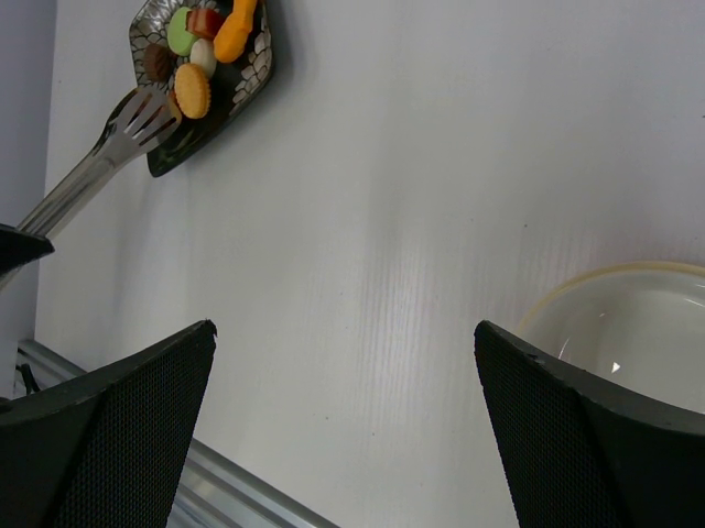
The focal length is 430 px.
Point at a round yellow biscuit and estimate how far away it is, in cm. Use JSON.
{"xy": [192, 88], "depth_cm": 38.6}
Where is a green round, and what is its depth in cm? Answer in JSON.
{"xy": [180, 39], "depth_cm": 41.7}
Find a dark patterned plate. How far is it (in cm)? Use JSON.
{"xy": [238, 81], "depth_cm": 37.9}
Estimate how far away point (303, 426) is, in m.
0.336
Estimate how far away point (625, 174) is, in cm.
21.1
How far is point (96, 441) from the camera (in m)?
0.086
